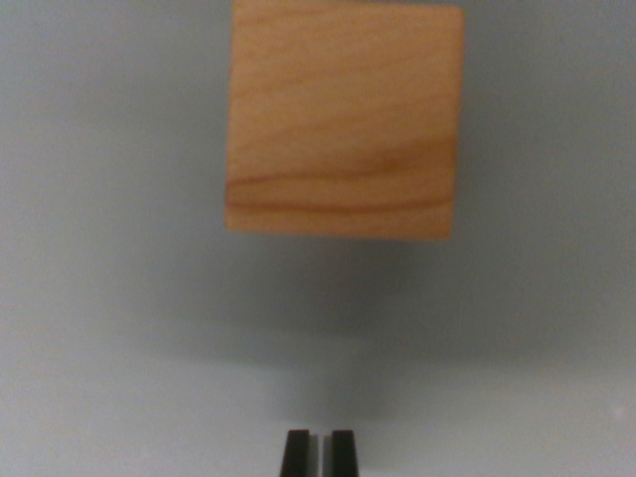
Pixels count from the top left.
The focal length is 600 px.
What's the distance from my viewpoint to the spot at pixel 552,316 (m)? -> 0.160 metres.
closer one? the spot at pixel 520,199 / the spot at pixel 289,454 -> The spot at pixel 289,454.
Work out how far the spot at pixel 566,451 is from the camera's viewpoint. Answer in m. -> 0.162 metres.
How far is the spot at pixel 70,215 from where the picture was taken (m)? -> 0.157 metres.
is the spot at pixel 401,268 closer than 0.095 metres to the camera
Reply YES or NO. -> NO.
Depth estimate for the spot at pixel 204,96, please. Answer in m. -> 0.156 metres.
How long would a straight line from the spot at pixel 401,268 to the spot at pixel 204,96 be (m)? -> 0.068 metres.
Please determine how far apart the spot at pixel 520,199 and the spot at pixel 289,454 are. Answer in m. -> 0.086 metres.
